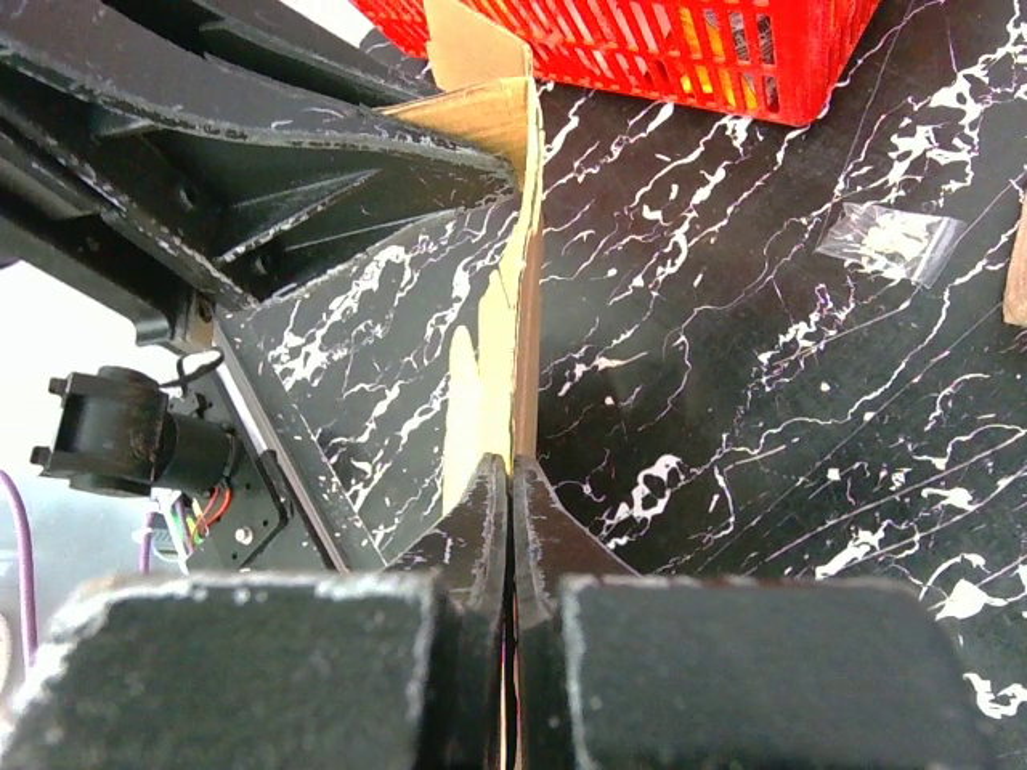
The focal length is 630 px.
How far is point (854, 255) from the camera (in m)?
0.35
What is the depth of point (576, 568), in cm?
8.2
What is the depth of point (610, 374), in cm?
40.9
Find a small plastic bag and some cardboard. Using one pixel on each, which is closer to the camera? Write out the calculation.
Small plastic bag: pixel (896, 244), depth ≈ 34.4 cm
Cardboard: pixel (478, 63), depth ≈ 21.9 cm
Depths: 21.9 < 34.4
Closer: cardboard
